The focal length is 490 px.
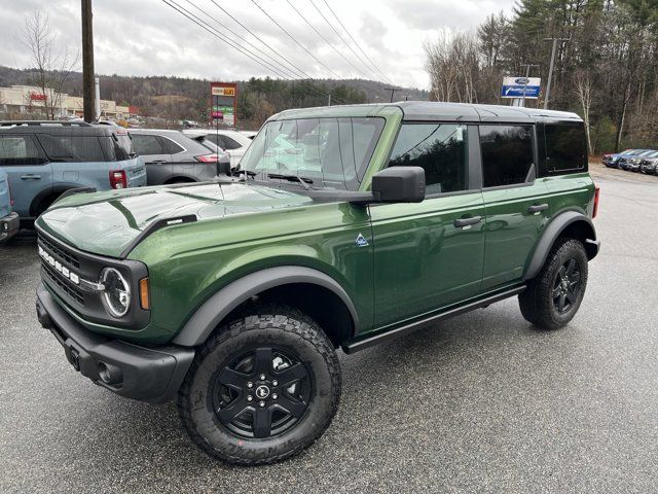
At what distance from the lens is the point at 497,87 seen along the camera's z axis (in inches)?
2311

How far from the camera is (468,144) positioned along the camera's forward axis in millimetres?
3443

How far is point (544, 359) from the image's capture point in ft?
12.8

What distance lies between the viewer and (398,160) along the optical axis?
301 cm

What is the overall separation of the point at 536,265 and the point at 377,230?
1.81 metres

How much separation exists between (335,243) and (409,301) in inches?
29.0

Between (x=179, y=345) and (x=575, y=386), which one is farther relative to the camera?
(x=575, y=386)

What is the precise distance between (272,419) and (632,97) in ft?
185

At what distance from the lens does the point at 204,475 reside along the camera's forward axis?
2.46 metres

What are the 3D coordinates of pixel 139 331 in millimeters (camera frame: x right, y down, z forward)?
(-831, 371, 2148)

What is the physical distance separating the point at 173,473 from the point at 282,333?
2.96 ft

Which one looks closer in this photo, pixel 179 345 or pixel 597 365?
pixel 179 345

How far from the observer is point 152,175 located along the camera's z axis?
31.1ft

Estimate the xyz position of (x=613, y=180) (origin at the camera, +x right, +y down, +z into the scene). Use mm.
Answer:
(14872, -3469, 25672)

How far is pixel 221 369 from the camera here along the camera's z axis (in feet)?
7.79

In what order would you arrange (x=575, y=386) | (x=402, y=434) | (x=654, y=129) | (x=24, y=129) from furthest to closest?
(x=654, y=129), (x=24, y=129), (x=575, y=386), (x=402, y=434)

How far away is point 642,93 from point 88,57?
50272mm

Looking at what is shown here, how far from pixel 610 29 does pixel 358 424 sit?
57.3m

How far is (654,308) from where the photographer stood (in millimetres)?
5184

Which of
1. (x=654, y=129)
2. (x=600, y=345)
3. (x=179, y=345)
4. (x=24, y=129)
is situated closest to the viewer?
(x=179, y=345)

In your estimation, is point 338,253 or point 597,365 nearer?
point 338,253

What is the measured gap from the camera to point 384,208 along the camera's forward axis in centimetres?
287

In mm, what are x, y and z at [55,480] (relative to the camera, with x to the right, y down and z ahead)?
(-1341, 1140, 2402)
